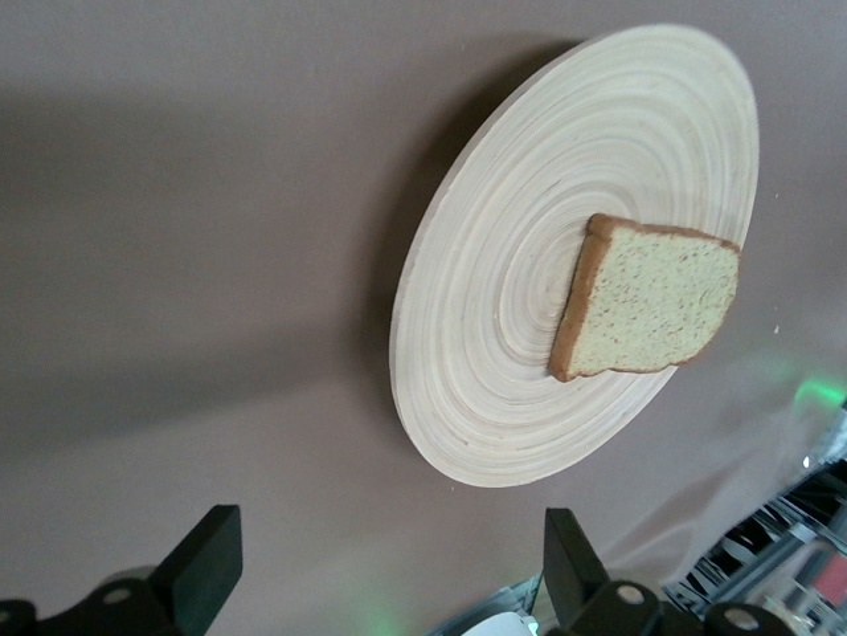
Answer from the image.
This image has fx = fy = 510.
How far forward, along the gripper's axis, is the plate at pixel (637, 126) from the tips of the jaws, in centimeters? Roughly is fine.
14 centimeters
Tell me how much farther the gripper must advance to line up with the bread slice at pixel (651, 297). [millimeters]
192 millimeters
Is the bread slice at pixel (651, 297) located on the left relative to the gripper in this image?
No
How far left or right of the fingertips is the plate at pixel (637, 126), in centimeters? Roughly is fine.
Right: 13 centimeters
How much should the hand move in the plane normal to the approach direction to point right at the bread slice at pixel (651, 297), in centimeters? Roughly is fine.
Right: 16 centimeters, then up: 6 centimeters
